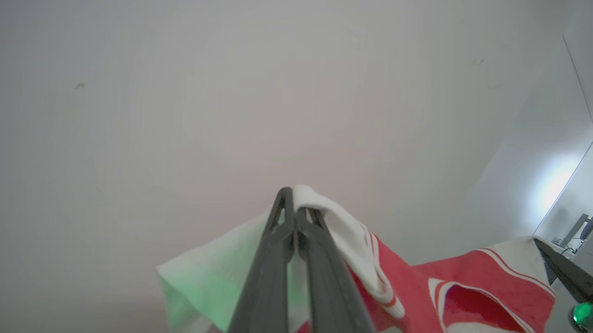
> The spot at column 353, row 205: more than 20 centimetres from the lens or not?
Yes.
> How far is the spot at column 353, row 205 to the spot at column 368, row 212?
Roughly 3.9 centimetres in a straight line.
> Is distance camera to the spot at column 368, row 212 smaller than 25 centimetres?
No.
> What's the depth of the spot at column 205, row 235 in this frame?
30.5 centimetres or so.
